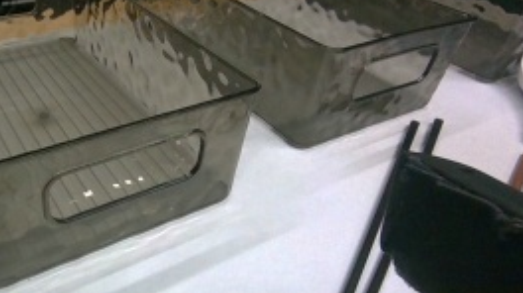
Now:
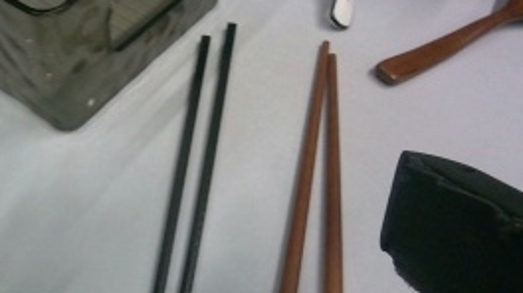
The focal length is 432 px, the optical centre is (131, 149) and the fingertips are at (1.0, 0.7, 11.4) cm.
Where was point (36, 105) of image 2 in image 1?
[284, 125]
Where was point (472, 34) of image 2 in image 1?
out of view
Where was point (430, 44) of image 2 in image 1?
out of view
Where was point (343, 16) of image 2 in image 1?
out of view
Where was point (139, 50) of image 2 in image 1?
[364, 111]
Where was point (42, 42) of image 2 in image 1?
[317, 69]
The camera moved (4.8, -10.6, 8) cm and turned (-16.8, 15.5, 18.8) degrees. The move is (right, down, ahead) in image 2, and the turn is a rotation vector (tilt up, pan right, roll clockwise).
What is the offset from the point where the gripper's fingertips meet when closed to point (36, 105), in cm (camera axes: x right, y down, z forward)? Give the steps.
Same point in image 1: (284, 125)
Lens distortion: small
Without the rotation = (284, 125) rotated by (16.8, -15.5, -18.8) degrees = (132, -33)
Parallax in y = -33 - 105 = -138 px
Pixels from centre = -33 - 149 = -182 px
Depth = (focal length * move down - pixels from centre * move ahead) / parallax = (432 * (-10.6) - (-182) * 8) / (-138) = (-4579.2 - (-1456)) / (-138) = -3123.2 / (-138) = 22.6 cm
Right of the camera = (x - centre x) * depth / focal length = (36 - 131) * 22.6 / 432 = -5.0 cm
Down from the camera = (y - centre y) * depth / focal length = (105 - 149) * 22.6 / 432 = -2.3 cm
From the fingertips = (right, down, depth) - fingertips = (-5.0, -2.3, 22.6) - (1.0, 0.7, 11.4) = (-6.0, -3.0, 11.2) cm
If I closed now, would that point be between the fingertips? no
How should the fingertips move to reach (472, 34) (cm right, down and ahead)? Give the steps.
Same point in image 1: out of view, so can't triangulate
Depth by eye ≈ 26.0 cm
Right of the camera ≈ 20.8 cm
Down from the camera ≈ -7.0 cm
From the fingertips = (right, down, depth) - fingertips = (20.8, -7.0, 26.0) - (1.0, 0.7, 11.4) = (19.8, -7.7, 14.6) cm
If I closed now, would that point be between the fingertips? no
